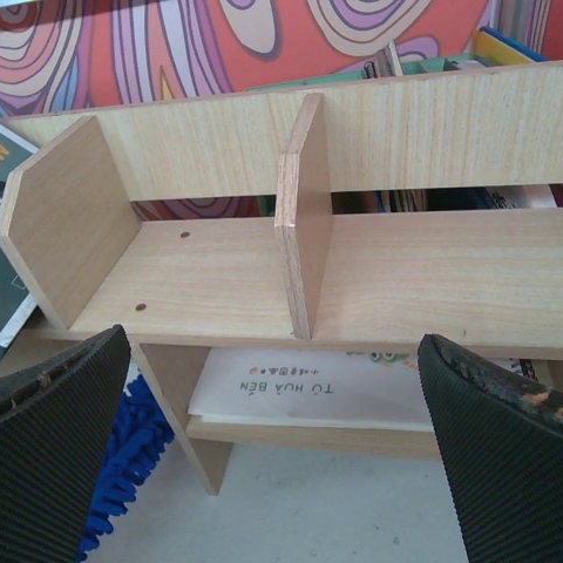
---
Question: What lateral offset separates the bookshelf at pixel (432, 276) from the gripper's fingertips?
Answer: right by 0.108 m

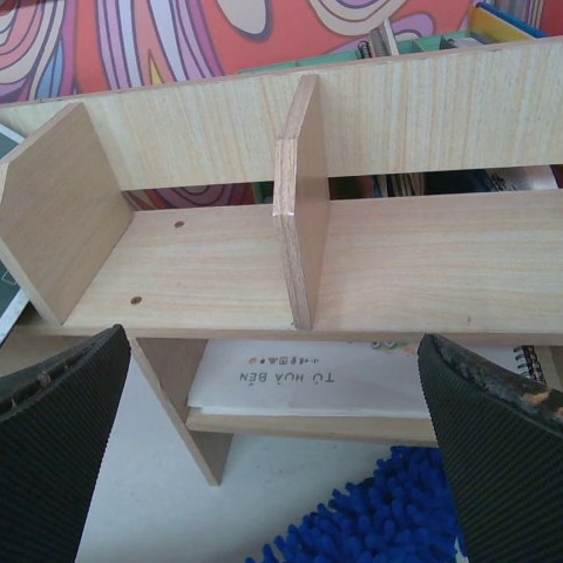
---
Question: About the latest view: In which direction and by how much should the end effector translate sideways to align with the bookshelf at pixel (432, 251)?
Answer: right by 0.108 m

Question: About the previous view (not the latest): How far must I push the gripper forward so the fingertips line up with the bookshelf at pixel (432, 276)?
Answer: ~0.131 m

